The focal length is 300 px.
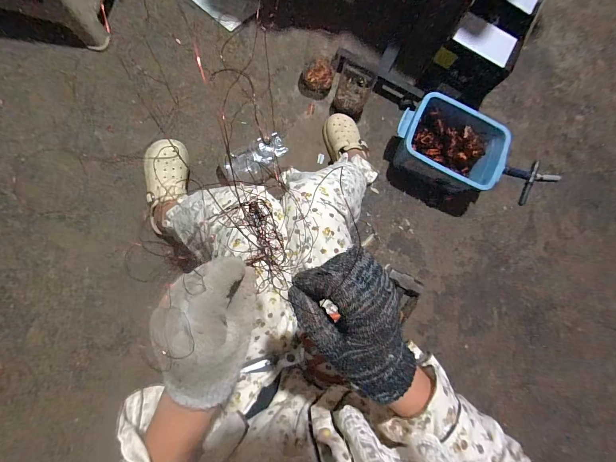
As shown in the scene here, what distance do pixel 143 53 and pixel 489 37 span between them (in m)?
0.93

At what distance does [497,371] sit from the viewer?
856 mm

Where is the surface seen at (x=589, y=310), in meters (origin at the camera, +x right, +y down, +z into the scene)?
(0.919, 0.259, 0.966)

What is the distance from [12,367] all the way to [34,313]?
5.39 inches

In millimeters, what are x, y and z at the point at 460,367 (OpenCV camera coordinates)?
(441, 395, 854)

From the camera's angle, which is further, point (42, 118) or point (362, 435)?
point (42, 118)

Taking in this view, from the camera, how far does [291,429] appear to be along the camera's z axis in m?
0.35

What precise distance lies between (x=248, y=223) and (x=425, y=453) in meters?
0.35

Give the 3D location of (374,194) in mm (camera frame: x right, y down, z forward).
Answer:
(198, -110, 882)

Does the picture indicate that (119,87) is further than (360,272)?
Yes

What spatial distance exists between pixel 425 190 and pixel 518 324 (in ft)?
1.56

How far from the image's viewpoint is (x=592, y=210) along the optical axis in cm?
90.2

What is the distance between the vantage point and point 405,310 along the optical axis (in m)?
0.85

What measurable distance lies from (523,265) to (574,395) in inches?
16.13

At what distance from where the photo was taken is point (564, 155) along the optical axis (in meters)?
0.91

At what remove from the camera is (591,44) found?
0.91 meters

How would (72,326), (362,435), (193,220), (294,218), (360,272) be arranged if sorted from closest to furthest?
(360,272)
(362,435)
(294,218)
(193,220)
(72,326)

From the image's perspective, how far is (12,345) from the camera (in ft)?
2.49

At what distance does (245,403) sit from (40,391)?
2.318ft

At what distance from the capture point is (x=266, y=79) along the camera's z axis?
0.90 meters

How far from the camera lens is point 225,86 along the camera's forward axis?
35.03 inches

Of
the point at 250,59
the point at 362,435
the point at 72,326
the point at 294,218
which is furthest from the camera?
the point at 250,59

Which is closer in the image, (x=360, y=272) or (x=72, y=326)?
(x=360, y=272)
